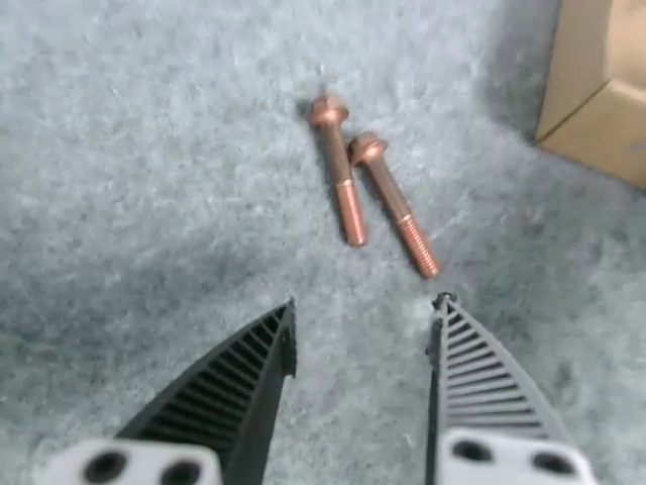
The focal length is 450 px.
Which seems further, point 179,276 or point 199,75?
point 199,75

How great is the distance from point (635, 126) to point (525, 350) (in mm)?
113

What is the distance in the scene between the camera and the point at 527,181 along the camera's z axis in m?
0.237

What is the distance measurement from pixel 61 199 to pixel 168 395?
150mm

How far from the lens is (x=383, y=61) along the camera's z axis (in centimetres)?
25.3

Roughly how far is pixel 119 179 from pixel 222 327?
0.085 m

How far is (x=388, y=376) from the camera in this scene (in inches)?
7.69

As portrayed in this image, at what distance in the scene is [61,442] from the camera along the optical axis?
0.172 meters

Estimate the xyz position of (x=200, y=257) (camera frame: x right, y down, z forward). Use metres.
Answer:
(-0.054, 0.007, 0.202)

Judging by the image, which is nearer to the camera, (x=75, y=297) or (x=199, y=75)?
(x=75, y=297)

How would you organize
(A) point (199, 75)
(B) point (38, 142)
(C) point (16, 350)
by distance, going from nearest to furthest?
(C) point (16, 350)
(B) point (38, 142)
(A) point (199, 75)

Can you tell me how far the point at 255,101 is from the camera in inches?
9.21

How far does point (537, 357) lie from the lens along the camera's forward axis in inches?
8.09

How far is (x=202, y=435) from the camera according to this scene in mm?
84

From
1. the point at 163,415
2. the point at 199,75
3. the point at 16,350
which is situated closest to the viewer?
the point at 163,415

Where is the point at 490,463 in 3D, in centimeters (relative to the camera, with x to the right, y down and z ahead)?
(2.7, 3.6, 7.5)

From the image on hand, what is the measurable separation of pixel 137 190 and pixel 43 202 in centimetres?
4.0

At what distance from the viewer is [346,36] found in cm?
25.6

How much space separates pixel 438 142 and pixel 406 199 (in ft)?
0.128

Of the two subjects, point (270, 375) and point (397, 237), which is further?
point (397, 237)

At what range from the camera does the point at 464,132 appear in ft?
0.796

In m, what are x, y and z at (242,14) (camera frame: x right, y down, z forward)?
(-0.044, -0.125, 0.252)

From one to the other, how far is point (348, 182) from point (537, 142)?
0.108 m
